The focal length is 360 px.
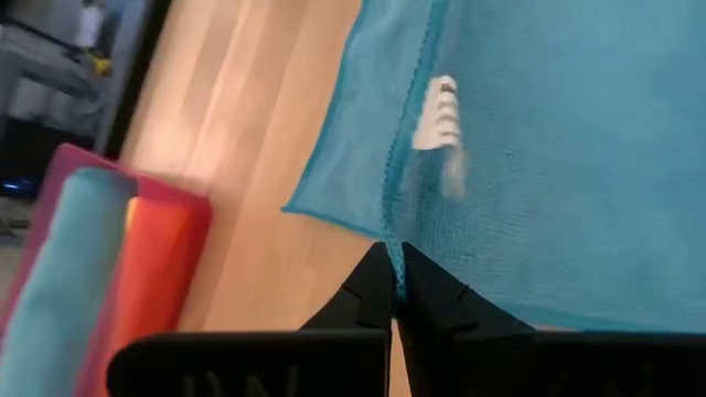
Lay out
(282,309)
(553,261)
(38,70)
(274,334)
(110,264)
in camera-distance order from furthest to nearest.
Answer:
1. (38,70)
2. (110,264)
3. (282,309)
4. (553,261)
5. (274,334)

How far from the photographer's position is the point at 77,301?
0.919ft

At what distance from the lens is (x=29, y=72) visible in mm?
2526

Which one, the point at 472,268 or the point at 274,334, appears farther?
the point at 472,268

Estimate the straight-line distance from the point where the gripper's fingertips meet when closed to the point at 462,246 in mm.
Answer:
91

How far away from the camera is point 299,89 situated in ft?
0.920

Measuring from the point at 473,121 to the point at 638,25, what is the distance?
8.4 cm

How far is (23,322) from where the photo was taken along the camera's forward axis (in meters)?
0.270

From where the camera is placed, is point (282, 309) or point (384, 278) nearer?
point (384, 278)

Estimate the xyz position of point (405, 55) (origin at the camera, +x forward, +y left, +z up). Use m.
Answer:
(0.233, -0.032, 0.096)

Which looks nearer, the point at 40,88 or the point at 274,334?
the point at 274,334

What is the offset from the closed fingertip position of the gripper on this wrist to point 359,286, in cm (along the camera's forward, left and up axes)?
(-3.4, 1.0, 0.1)

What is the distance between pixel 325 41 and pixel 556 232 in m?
0.211

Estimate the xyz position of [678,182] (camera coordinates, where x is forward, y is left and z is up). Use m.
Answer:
(0.149, -0.136, 0.008)

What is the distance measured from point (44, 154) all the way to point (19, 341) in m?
2.855

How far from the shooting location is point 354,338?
3.5 cm

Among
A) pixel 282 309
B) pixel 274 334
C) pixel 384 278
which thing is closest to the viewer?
pixel 274 334

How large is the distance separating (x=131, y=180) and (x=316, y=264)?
0.182m

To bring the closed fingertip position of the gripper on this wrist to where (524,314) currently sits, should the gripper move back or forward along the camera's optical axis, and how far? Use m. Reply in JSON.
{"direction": "forward", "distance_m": 0.057}

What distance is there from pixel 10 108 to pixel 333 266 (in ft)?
10.487

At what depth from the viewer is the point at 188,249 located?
29.5 centimetres

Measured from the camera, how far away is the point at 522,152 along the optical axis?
0.602ft

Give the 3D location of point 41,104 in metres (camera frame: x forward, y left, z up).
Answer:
(2.603, 2.321, 0.721)

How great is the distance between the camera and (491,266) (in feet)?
0.589

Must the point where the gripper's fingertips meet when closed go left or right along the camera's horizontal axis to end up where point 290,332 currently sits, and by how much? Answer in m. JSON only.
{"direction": "left", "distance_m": 0.017}

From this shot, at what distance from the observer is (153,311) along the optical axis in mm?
284

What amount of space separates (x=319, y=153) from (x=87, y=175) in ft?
0.680
